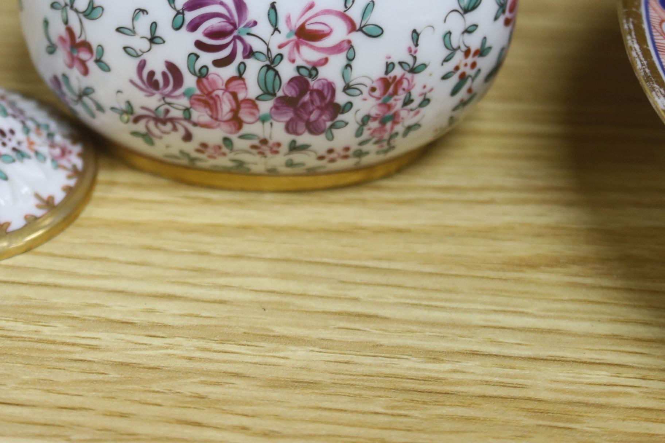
**Question:** Please identify which of the spot at pixel column 549, row 237 and the spot at pixel column 596, row 5 is nearest the camera. Reply in plain English.
**Answer:** The spot at pixel column 549, row 237.

**Question:** As seen in the photo, which lies farther from the camera: the spot at pixel column 109, row 321 or the spot at pixel column 538, row 68? Reply in plain English.
**Answer:** It's the spot at pixel column 538, row 68.

**Question:** How far away from the viewer does the gold foot rim seen at column 261, row 179 sit, in cm? Reply in plain English.
**Answer:** Looks like 44.2 cm.

**Question:** What's the length of the vector from the spot at pixel column 109, row 321 to the gold foot rim seen at column 261, row 179, in cm? Reply in plain English.
**Answer:** The distance is about 6.6 cm.

**Question:** What is the distance between the spot at pixel column 538, row 68 and the spot at pixel column 549, row 237, measured point to point, in cm? Reply in plain English.
**Answer:** Estimated: 10.1 cm.

